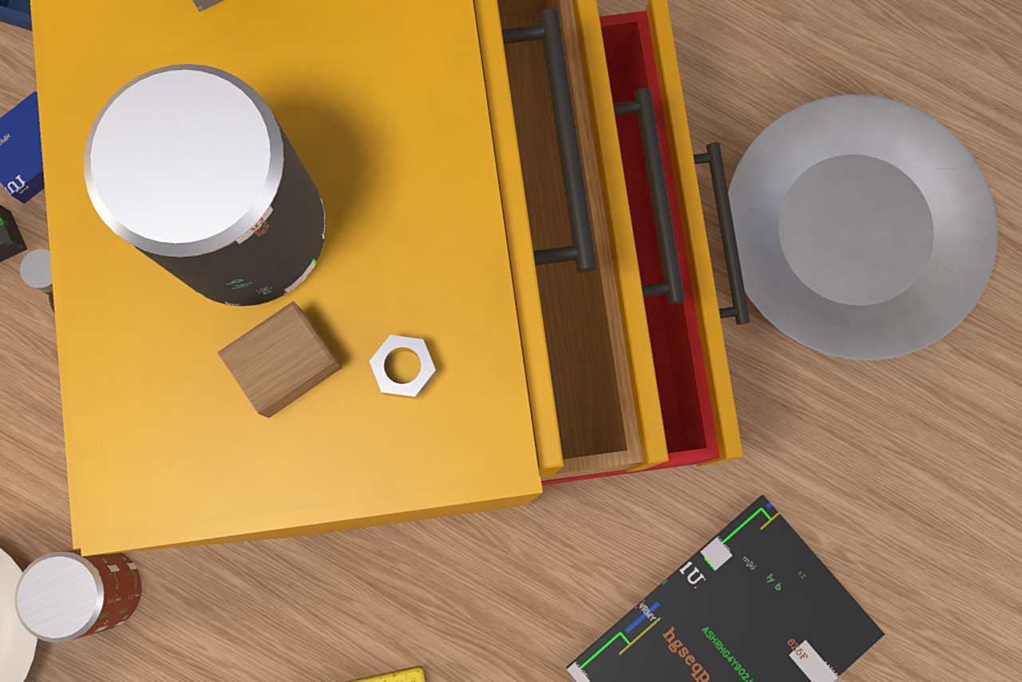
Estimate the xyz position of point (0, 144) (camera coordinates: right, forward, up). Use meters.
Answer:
(-0.484, 1.097, 0.186)

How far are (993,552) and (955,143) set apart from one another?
38.8 cm

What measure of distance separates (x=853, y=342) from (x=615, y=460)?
1.564ft

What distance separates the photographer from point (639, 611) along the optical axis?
1055mm

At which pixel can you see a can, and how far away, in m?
[77,594], 0.958 m

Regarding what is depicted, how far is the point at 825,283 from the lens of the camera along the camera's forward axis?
1.11m

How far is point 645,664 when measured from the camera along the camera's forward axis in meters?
1.05

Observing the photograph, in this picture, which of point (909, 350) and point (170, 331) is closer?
point (170, 331)

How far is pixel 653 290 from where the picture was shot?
74.4cm

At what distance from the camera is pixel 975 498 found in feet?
3.54

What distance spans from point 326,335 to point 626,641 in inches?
24.48

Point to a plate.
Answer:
[862,227]

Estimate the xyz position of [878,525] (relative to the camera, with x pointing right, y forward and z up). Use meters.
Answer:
(0.342, 1.076, -0.171)

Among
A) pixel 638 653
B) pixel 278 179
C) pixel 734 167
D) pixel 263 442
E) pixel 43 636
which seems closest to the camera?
pixel 278 179

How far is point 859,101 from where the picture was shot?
1.12m

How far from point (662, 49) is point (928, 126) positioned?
1.287ft

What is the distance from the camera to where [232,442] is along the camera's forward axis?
519 millimetres

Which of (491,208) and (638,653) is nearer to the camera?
(491,208)

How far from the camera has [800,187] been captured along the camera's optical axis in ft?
3.68
